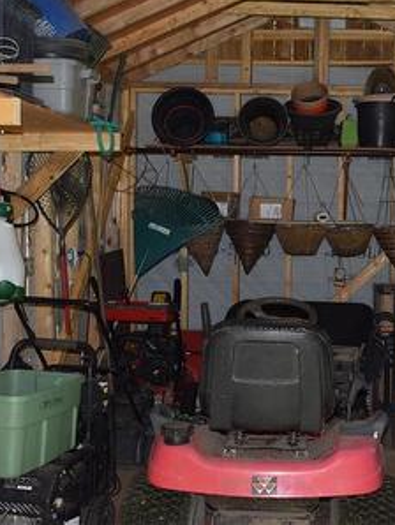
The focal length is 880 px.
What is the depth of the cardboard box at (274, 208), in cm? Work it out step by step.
Edges: (248, 208), (294, 210)
Actual size ≈ 39.0 cm
Apparent size = √((294 - 248)² + (210 - 208)²) = 46 px
Distance from the camera = focal length · actual size / apparent size = 880 · 39.0 / 46 = 746.1 cm
